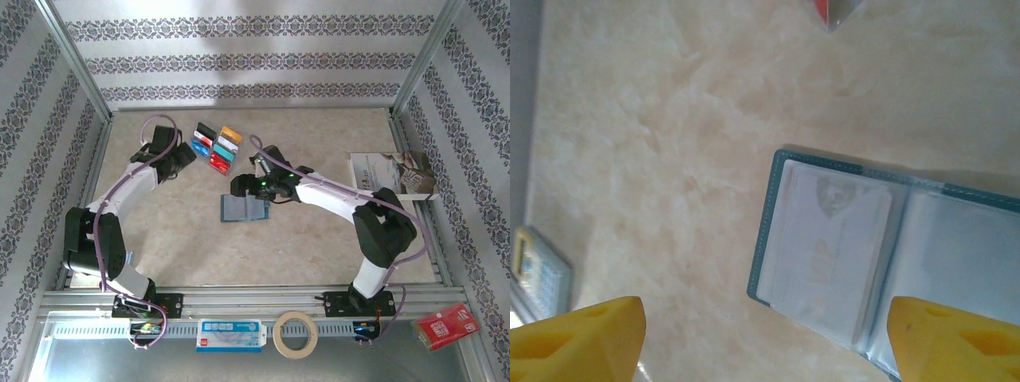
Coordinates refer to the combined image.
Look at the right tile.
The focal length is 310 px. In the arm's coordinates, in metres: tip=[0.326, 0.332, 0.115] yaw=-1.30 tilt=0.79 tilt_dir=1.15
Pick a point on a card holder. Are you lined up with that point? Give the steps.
Card holder: pixel (964, 255)
Spot straight below the gripper: (870, 264)
Gap right in the image ≈ 0.042 m
Gap up in the image ≈ 0.008 m
Image right, in the arm's axes = (cos(yaw), sin(yaw)) = (cos(-1.30), sin(-1.30)) = (0.267, -0.964)
Image up, in the arm's axes = (-sin(yaw), cos(yaw)) = (0.964, 0.267)
Move = gap right × image right + gap up × image up = 0.042 × (0.267, -0.964) + 0.008 × (0.964, 0.267) = (0.019, -0.038) m
New position = tip + move = (0.326, 0.332) + (0.019, -0.038) = (0.345, 0.294) m
Length of the move = √(0.019² + (-0.038)²) = 0.042 m
Lined up (within 0.02 m)? 0.042 ≥ 0.02, so no
